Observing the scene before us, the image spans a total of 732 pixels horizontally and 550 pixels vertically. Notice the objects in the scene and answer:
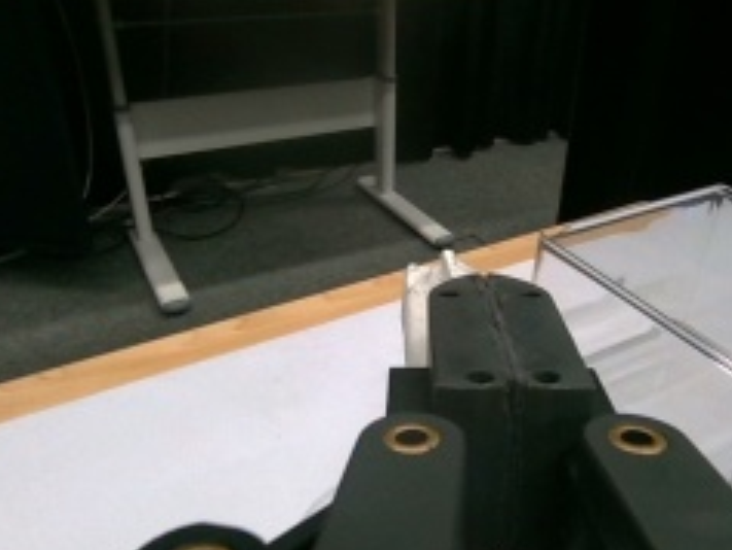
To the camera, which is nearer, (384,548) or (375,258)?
(384,548)

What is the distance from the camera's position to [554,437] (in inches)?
3.13

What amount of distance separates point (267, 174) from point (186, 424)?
1.956 m

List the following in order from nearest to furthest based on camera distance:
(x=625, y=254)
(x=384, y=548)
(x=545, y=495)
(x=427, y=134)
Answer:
1. (x=384, y=548)
2. (x=545, y=495)
3. (x=625, y=254)
4. (x=427, y=134)

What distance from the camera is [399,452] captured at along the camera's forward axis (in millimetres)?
69

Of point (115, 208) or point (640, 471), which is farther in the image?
point (115, 208)

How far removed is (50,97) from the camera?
1.421 metres

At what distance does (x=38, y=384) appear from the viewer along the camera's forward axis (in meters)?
0.440

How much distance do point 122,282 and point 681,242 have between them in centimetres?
155.3

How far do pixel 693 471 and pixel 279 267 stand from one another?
175.1 cm

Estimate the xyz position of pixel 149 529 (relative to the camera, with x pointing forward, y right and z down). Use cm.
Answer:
(33.4, -10.6, 12.5)

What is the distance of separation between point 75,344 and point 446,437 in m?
1.603

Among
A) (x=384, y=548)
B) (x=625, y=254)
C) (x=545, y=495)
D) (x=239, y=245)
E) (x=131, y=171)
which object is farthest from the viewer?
(x=239, y=245)

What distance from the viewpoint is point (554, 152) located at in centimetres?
255.5

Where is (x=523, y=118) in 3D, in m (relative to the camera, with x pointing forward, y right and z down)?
(2.591, 0.618, -0.608)

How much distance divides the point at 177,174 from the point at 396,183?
27.66 inches

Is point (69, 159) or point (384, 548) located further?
point (69, 159)

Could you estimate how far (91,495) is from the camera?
35.2 cm

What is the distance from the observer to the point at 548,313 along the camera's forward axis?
10.3 cm

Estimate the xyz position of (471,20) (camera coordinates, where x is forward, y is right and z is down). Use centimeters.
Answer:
(223.3, 35.4, -84.8)

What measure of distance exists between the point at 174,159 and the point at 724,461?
2054mm

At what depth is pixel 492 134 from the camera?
2542mm

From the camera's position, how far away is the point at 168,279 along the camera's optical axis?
65.87 inches
